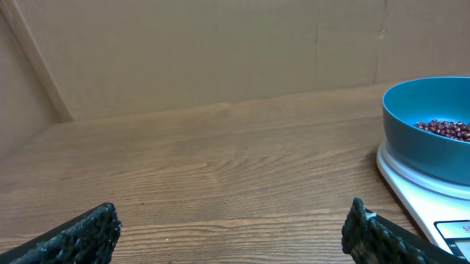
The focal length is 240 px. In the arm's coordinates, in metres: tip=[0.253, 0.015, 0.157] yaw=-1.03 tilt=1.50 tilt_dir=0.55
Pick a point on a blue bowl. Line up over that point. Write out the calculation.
Blue bowl: pixel (427, 99)
Where the gripper would land: below the picture
Offset right in the picture ≈ 0.263 m
Offset up in the picture ≈ 0.248 m
Picture right, in the arm's axes = (cos(yaw), sin(yaw)) = (cos(-1.03), sin(-1.03)) = (0.515, -0.857)
Picture up, in the arm's axes = (-sin(yaw), cos(yaw)) = (0.857, 0.515)
Move = offset right · picture right + offset up · picture up = 0.263 · (0.515, -0.857) + 0.248 · (0.857, 0.515) = (0.348, -0.098) m
Goal = tip + move = (0.253, 0.015) + (0.348, -0.098) = (0.601, -0.083) m
Length of the move = √(0.348² + (-0.098)²) = 0.362 m
Lined up before moving (within 0.02 m)? 0.362 ≥ 0.02, so no
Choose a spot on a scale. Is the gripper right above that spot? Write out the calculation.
Scale: pixel (435, 198)
Where the gripper would land: below the picture
Offset right in the picture ≈ 0.201 m
Offset up in the picture ≈ 0.121 m
Picture right, in the arm's axes = (cos(yaw), sin(yaw)) = (cos(-1.03), sin(-1.03)) = (0.515, -0.857)
Picture up, in the arm's axes = (-sin(yaw), cos(yaw)) = (0.857, 0.515)
Move = offset right · picture right + offset up · picture up = 0.201 · (0.515, -0.857) + 0.121 · (0.857, 0.515) = (0.207, -0.110) m
Goal = tip + move = (0.253, 0.015) + (0.207, -0.110) = (0.460, -0.095) m
Length of the move = √(0.207² + (-0.110)²) = 0.234 m
Lined up (within 0.02 m)? 0.234 ≥ 0.02, so no
